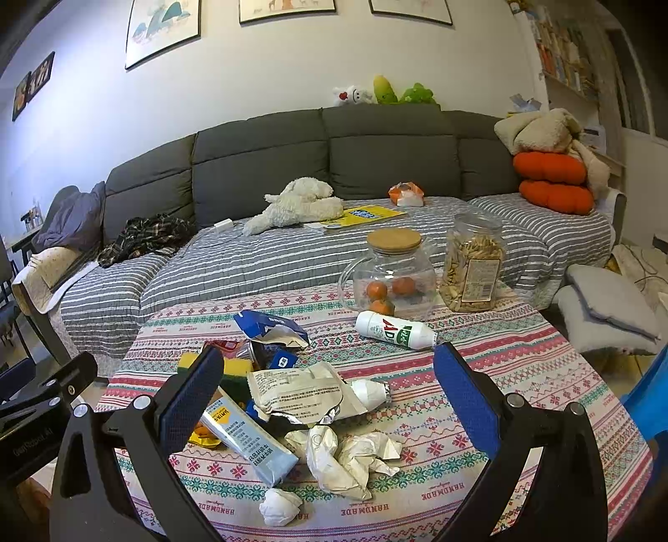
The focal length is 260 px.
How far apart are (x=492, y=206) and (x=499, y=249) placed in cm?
64.8

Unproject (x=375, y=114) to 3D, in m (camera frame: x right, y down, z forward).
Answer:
(0.200, -0.699, 0.946)

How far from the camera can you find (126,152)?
959mm

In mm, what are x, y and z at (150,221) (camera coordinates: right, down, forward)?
(-708, -218, 825)

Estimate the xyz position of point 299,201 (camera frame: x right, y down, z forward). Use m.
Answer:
(-0.081, -0.206, 0.686)

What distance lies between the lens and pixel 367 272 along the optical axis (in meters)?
0.376

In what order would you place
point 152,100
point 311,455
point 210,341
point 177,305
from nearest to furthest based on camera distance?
point 311,455, point 210,341, point 177,305, point 152,100

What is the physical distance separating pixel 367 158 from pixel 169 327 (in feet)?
2.923

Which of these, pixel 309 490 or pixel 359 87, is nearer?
pixel 309 490

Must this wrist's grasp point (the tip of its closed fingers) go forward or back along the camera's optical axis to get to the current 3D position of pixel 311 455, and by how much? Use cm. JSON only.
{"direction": "forward", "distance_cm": 4.8}

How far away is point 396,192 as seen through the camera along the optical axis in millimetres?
837

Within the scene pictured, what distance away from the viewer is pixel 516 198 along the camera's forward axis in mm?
854

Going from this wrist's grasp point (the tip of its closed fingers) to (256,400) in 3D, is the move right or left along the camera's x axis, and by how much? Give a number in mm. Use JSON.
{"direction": "left", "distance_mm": 71}

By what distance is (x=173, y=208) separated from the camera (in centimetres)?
90.5

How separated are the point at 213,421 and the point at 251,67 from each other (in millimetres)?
1391

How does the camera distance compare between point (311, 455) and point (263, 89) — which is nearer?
point (311, 455)

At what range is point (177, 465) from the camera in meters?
0.192

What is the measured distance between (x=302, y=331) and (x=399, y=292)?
157mm

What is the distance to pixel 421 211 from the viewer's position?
73.5 centimetres

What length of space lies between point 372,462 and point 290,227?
2.075 feet

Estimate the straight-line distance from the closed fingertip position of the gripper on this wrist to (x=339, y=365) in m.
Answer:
0.212

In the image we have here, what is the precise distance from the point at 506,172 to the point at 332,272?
1020 mm

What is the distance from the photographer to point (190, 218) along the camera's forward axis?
0.936m

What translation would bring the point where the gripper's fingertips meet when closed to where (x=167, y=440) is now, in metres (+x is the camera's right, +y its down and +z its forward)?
(-0.052, 0.015, -0.073)

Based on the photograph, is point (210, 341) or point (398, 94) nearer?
point (210, 341)

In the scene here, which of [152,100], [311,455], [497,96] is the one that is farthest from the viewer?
[497,96]

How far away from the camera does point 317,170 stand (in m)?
0.937
